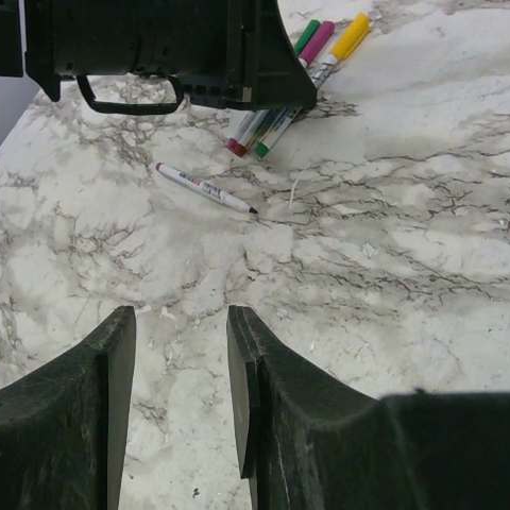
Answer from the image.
Question: If the photo were mistakenly rotated 180 degrees and then flipped left-to-right, which side of centre would the yellow cap near 355,32 be on, right or left?
Answer: right

Question: Suppose two copies of the yellow cap near 355,32 slid sideways at the same speed in opposite directions. Which way, right or left, is the one that exits the photo last going?
Answer: left

